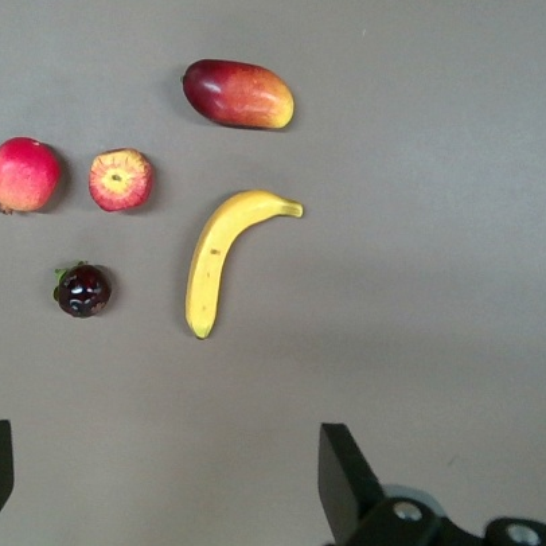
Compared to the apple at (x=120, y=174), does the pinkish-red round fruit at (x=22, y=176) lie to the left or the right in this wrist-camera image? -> left
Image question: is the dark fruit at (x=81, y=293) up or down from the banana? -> down
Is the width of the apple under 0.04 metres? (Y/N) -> N
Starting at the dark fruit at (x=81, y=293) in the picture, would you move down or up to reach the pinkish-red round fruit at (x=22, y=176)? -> up
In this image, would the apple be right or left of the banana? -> left
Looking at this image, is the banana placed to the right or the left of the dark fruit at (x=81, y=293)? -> right
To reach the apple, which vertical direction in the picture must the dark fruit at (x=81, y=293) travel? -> up
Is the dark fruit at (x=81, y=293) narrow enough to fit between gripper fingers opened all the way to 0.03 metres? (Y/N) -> N
